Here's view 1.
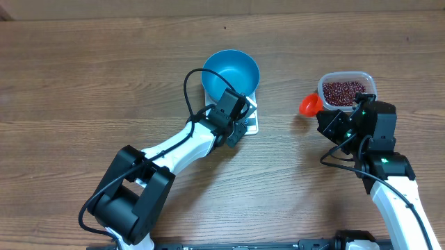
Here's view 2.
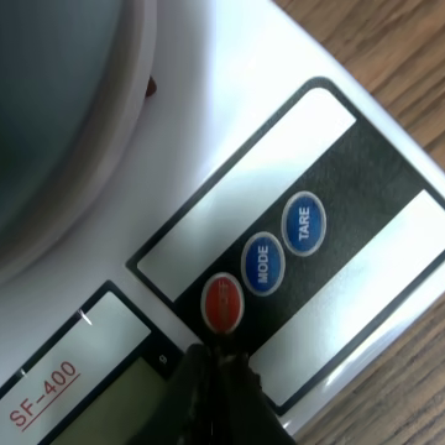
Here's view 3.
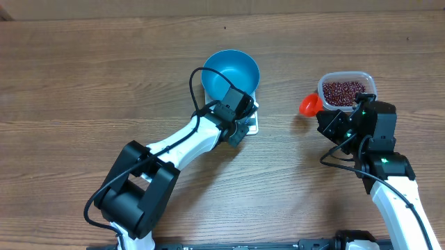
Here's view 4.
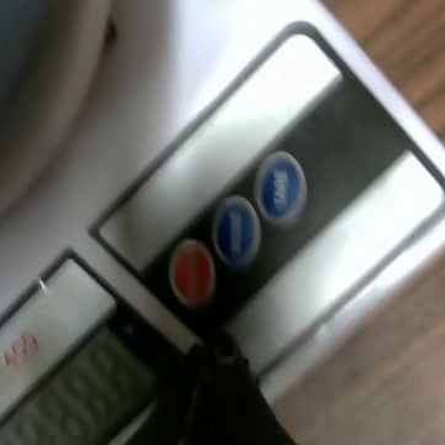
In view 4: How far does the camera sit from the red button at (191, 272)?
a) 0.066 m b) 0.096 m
b
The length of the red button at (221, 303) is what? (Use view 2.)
0.015 m.
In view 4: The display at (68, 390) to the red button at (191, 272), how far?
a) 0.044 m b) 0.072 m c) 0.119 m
a
